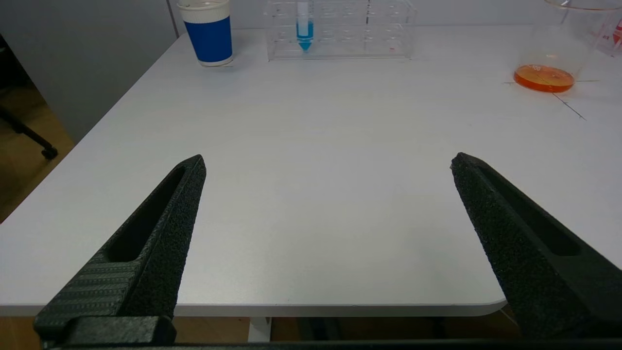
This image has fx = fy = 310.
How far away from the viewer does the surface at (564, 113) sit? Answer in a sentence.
The surface at (564, 113) sits 36.8 cm from the camera.

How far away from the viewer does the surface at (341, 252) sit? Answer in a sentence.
The surface at (341, 252) sits 23.9 cm from the camera.

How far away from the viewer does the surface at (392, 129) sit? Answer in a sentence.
The surface at (392, 129) sits 36.0 cm from the camera.

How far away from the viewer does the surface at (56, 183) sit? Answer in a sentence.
The surface at (56, 183) sits 30.7 cm from the camera.

